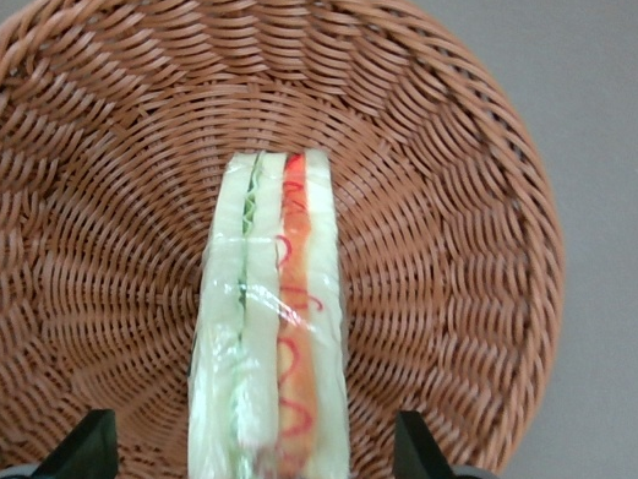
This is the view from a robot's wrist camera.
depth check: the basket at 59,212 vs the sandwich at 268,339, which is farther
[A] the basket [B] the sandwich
A
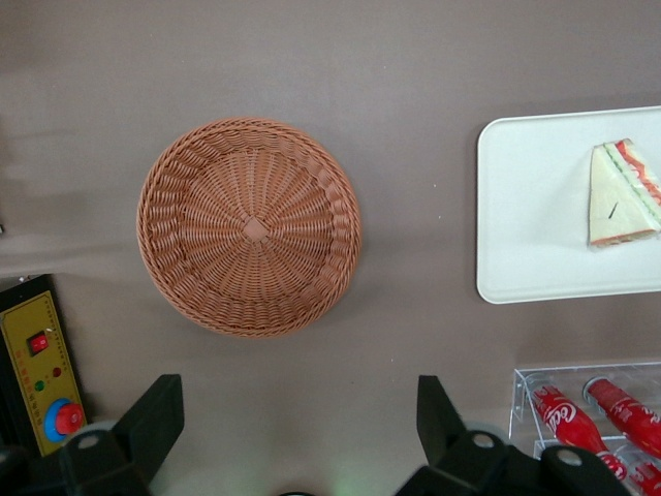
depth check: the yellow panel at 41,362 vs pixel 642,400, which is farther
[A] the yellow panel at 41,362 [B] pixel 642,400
B
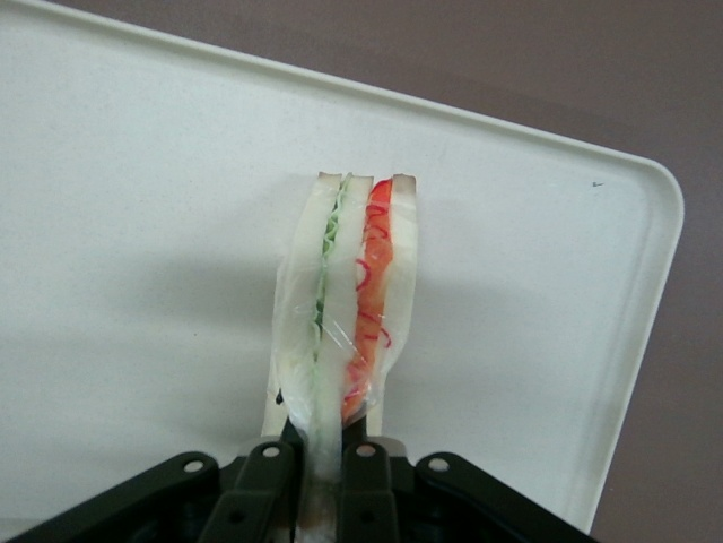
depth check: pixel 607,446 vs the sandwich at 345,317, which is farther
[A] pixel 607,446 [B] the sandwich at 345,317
A
